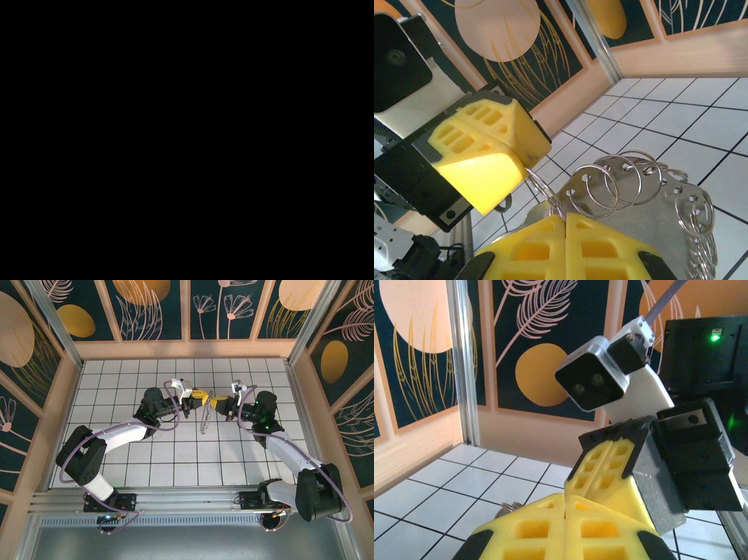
- real distance pixel <584, 20> to pixel <432, 260>: 805 mm
- estimated depth of pixel <432, 260>: 455 mm
- camera distance difference pixel <492, 60> vs pixel <552, 230>: 645 mm
- pixel <676, 75> depth from viewpoint: 656 mm
